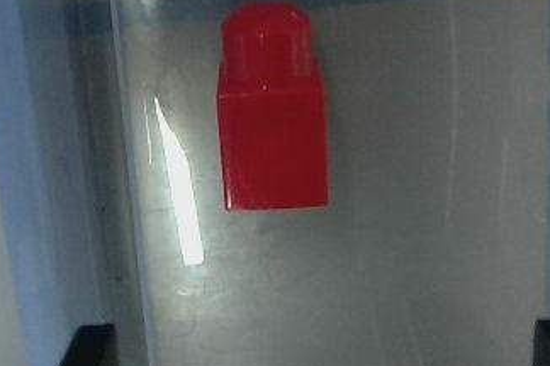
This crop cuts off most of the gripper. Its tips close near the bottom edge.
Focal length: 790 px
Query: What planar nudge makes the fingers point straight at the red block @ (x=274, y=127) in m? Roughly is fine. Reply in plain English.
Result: 0.01 m to the left and 0.03 m up, roughly.
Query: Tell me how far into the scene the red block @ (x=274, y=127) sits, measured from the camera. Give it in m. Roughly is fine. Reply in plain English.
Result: It's 0.22 m away.
